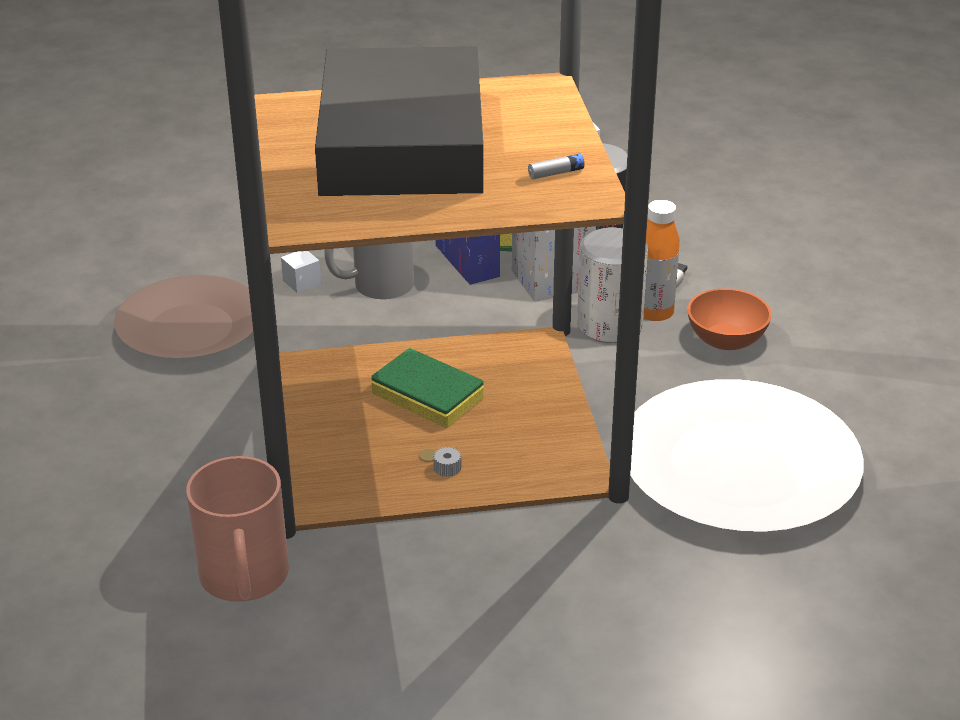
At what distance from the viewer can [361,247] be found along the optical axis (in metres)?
1.82

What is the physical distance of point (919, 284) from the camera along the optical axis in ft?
6.15

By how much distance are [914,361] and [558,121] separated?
51.3cm

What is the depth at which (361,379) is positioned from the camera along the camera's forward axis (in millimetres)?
1715

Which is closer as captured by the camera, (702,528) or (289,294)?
(702,528)

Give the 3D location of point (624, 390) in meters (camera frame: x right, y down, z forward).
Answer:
(0.134, 0.028, 1.480)

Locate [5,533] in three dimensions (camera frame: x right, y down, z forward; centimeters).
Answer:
(-45.4, 16.6, 152.9)

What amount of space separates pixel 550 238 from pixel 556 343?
12.4 centimetres

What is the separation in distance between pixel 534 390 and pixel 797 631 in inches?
16.29

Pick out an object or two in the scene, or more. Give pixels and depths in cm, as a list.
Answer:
- sponge (427, 387): 166.2 cm
- gear (447, 462): 157.6 cm

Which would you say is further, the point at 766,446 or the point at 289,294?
the point at 289,294

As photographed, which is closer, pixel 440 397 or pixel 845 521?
pixel 845 521

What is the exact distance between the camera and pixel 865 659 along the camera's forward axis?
1.39 metres

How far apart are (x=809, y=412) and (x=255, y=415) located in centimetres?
57.6

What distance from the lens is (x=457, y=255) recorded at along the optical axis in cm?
188.7

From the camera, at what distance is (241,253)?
1936mm

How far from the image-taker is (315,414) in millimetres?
1666

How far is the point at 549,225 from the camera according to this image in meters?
1.37
